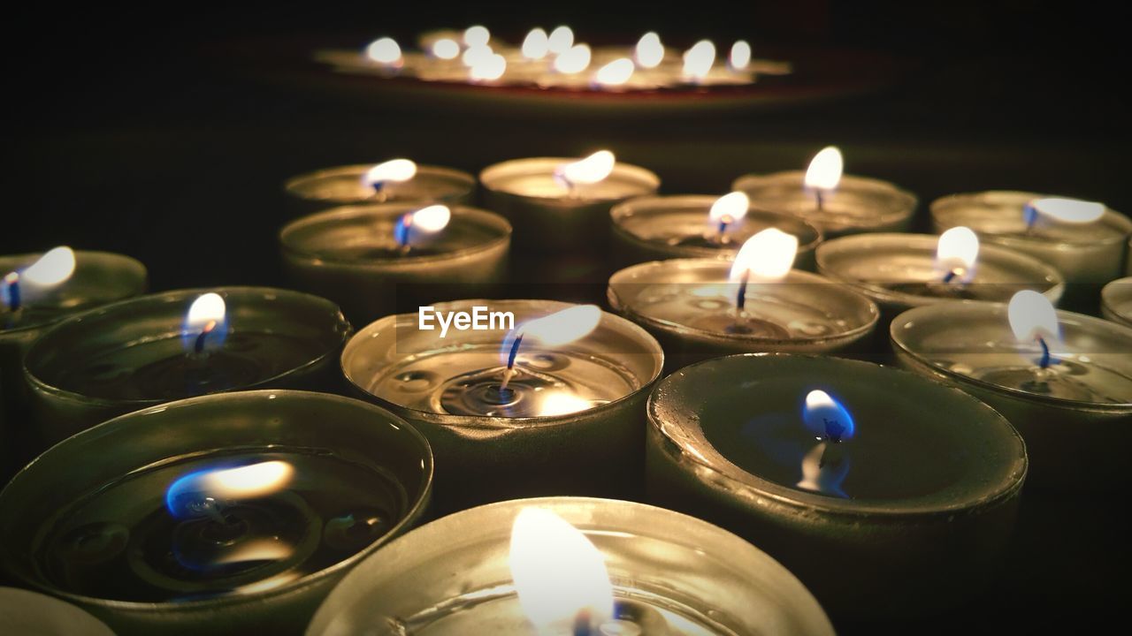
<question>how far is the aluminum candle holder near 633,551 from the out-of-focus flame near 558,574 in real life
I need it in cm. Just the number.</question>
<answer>1.4</answer>
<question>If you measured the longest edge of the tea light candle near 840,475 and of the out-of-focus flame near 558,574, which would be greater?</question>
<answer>tea light candle</answer>
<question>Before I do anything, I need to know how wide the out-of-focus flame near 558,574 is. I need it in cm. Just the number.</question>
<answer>0.7</answer>
